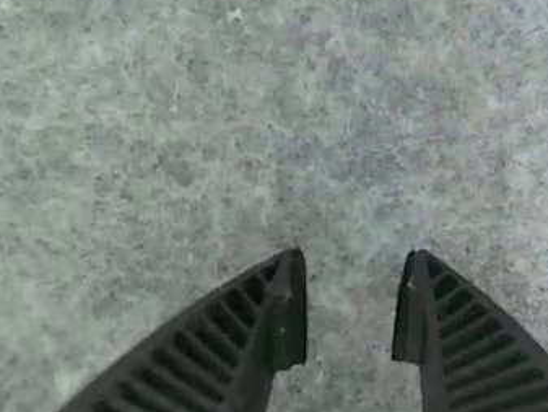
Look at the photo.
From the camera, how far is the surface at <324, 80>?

The surface at <324, 80> appears at a camera distance of 13.8 cm.

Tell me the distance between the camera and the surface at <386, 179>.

The surface at <386, 179> appears at a camera distance of 13.8 cm.

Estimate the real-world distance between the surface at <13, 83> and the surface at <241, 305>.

The vector from the surface at <13, 83> to the surface at <241, 305> has a length of 5.8 cm.

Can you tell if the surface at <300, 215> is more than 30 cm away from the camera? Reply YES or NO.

NO

